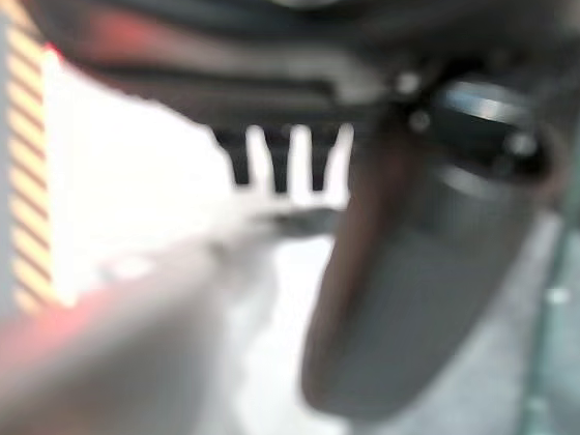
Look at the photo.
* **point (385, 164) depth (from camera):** 6.6 cm
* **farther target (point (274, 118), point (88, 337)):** point (88, 337)
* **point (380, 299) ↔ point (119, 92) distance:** 7.3 cm
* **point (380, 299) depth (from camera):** 7.5 cm
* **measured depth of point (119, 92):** 6.5 cm
